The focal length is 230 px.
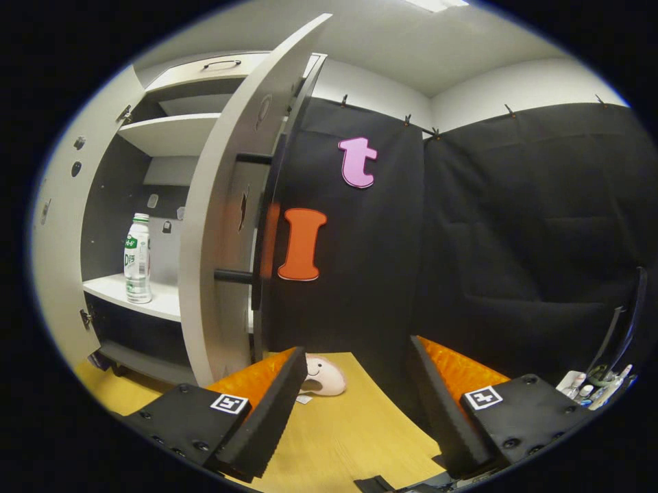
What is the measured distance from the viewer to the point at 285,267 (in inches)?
31.38

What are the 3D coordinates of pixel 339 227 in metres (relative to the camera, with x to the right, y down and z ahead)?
(0.043, -0.087, 0.886)

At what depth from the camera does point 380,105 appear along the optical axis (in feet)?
5.20

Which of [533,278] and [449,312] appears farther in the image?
[449,312]

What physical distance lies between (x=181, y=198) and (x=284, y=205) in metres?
0.40

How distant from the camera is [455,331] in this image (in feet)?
2.50

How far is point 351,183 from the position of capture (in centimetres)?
89.2

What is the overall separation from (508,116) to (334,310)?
1.36m

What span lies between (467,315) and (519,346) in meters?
0.29

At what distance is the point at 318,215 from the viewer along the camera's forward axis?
0.84 metres

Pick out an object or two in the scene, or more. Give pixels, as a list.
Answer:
- counter (351, 438)

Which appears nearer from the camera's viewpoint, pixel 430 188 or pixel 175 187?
pixel 175 187

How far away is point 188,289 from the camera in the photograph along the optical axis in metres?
0.11

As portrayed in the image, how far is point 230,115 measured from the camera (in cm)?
11.5

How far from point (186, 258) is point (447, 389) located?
0.16 metres

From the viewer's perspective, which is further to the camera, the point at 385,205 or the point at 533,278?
the point at 385,205

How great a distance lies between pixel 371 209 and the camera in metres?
0.92

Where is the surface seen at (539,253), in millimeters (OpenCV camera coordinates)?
(745, 24, 508)
